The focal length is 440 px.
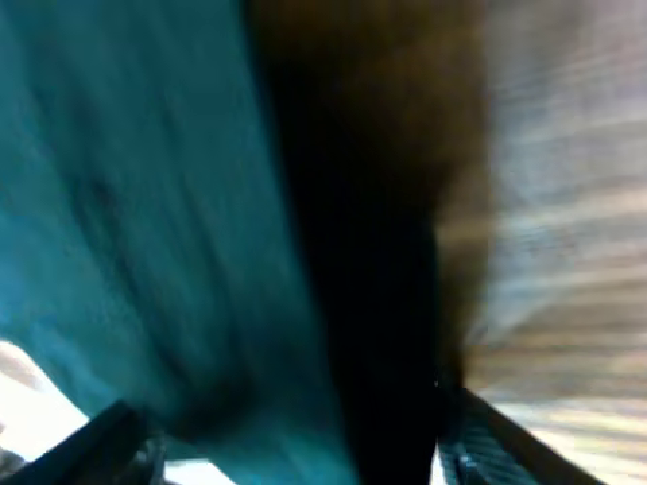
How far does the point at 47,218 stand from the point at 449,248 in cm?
9.7

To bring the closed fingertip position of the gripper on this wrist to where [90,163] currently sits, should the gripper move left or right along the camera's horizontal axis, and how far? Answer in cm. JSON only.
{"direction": "left", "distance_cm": 4.3}

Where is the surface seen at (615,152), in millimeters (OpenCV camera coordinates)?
(33, -10, 50)

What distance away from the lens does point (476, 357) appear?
0.084 metres

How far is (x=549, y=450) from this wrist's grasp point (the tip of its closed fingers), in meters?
0.047

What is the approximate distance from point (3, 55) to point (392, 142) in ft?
0.232

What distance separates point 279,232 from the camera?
74 mm

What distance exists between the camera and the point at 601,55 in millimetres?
44

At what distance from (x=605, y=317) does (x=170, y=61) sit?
74 millimetres

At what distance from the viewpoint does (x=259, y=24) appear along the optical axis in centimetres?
5.6

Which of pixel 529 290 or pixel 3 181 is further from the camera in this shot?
pixel 3 181

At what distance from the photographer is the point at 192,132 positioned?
0.068 m

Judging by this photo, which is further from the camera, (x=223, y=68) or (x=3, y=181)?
(x=3, y=181)

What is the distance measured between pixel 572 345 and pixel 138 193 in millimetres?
82

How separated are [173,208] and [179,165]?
0.011m

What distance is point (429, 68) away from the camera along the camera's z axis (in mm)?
51

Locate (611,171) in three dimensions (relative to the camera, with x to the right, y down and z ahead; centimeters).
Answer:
(3.3, -0.8, 5.1)

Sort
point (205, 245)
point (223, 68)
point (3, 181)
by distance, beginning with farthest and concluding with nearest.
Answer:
point (3, 181), point (205, 245), point (223, 68)

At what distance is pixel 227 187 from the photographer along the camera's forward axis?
7.3cm

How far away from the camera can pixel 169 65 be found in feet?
0.204

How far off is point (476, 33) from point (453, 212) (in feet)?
0.081

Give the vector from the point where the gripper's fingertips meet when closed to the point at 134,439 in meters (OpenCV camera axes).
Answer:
(-0.030, 0.000, -0.020)

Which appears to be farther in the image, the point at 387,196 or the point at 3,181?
the point at 3,181

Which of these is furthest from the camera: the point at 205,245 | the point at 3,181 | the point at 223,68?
the point at 3,181

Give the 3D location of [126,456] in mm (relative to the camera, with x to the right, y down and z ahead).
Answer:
(-33, 36, 72)

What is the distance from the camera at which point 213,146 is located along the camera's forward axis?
0.225 ft
